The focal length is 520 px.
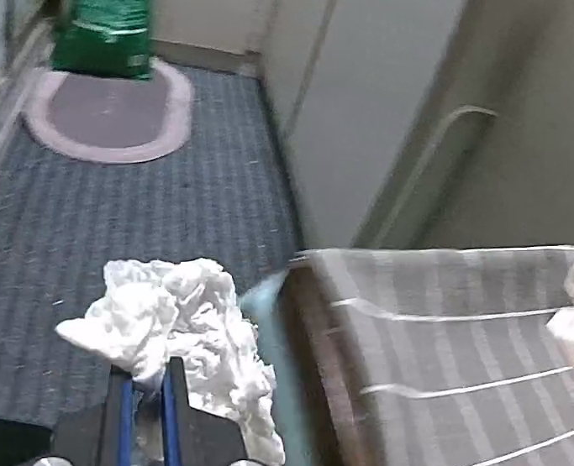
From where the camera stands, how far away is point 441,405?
23.0 centimetres

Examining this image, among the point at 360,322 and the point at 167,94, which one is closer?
the point at 360,322

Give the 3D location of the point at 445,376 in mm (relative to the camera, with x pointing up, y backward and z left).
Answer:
(-69, -244, -83)

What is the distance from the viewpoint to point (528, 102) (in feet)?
1.706

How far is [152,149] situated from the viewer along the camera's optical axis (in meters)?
1.059

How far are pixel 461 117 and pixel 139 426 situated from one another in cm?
58.8

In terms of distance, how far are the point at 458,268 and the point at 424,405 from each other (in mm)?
86

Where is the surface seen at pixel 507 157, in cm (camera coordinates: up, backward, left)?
(8.4, -55.2, -25.8)

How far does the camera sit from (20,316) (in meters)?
0.662

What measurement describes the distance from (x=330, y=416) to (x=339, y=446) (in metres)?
0.013

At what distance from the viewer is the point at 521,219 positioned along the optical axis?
51.7 centimetres

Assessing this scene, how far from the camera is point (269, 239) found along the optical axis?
969mm

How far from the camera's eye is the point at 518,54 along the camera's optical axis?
53.5cm

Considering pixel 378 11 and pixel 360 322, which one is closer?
pixel 360 322

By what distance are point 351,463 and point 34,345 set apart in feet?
1.942

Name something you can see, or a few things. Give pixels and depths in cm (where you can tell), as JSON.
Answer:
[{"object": "green bag", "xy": [113, 0], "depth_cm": 113.7}, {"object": "crumpled white tissue", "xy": [180, 323]}]

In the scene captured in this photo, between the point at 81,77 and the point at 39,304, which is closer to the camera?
the point at 39,304

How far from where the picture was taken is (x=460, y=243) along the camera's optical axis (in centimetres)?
62.5
